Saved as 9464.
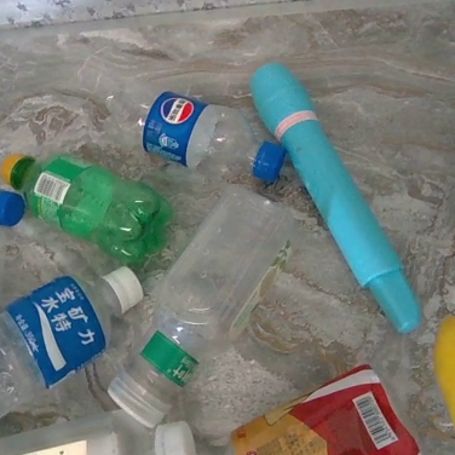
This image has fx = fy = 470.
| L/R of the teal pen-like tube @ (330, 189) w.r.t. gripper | right |
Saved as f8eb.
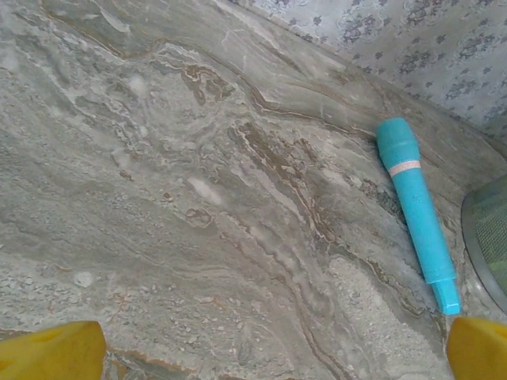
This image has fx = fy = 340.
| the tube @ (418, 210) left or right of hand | right |
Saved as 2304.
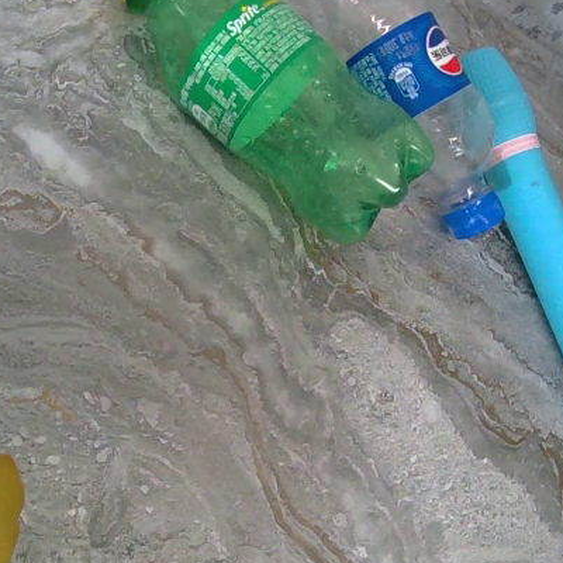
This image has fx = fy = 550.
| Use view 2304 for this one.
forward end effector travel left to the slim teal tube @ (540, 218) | 23.6 cm |
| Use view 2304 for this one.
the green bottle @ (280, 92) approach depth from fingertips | 15.2 cm |
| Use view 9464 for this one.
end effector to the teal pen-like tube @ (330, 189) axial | 23.5 cm |
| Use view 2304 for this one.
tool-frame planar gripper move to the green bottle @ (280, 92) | left by 0.5 cm and up by 4.4 cm |
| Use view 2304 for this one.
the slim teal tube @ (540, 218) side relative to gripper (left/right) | right |
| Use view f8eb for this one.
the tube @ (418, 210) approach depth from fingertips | 29.2 cm |
